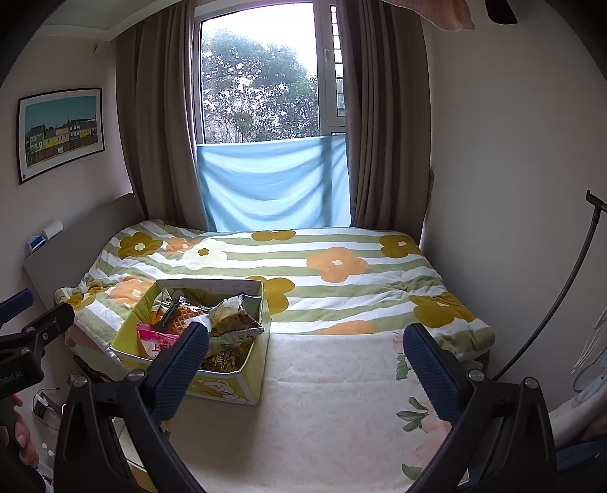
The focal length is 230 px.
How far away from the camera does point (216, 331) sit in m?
0.360

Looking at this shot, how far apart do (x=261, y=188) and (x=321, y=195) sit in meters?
0.429

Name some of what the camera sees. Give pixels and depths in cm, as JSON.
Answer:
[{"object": "box", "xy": [228, 387], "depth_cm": 32.0}, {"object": "table", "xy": [323, 417], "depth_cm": 34.4}]

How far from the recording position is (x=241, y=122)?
1341 millimetres

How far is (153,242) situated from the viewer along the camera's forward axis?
4.080ft

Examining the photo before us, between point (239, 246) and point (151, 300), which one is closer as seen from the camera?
point (151, 300)

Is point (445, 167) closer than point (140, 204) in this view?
Yes

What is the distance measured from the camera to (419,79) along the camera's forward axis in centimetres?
92.4

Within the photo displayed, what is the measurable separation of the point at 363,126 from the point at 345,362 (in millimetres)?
1244

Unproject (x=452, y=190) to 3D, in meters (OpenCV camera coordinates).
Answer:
(0.789, -0.365, 1.016)

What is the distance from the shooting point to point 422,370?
92 mm

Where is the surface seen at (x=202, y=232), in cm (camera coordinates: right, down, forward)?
(-70.3, -18.2, 150.6)

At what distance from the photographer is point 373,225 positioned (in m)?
1.486

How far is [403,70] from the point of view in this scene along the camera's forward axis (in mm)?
918

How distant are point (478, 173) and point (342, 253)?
78.6 centimetres

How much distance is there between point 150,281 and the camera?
3.184ft

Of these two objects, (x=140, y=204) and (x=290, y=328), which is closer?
(x=290, y=328)

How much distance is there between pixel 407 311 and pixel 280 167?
3.990ft
